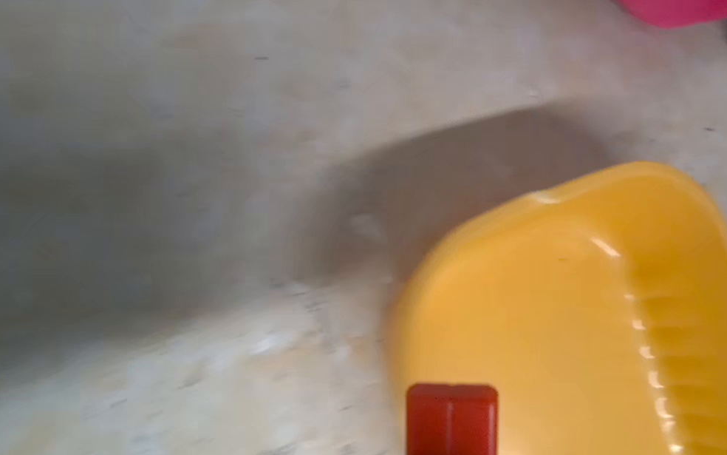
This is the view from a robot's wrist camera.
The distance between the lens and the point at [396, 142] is twenty-four centimetres.
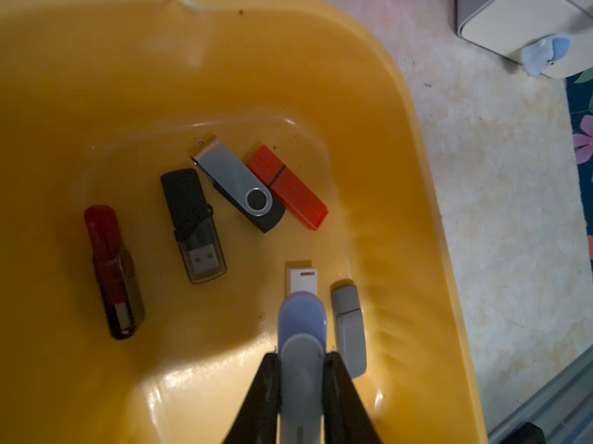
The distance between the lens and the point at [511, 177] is twenty-four centimetres.
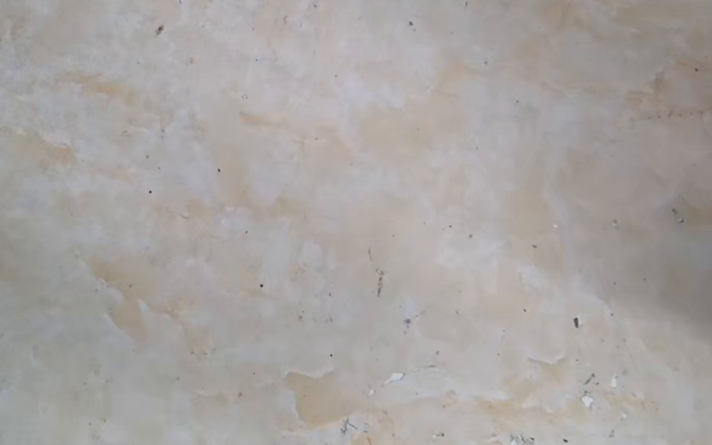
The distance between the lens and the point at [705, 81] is forty-nine centimetres.
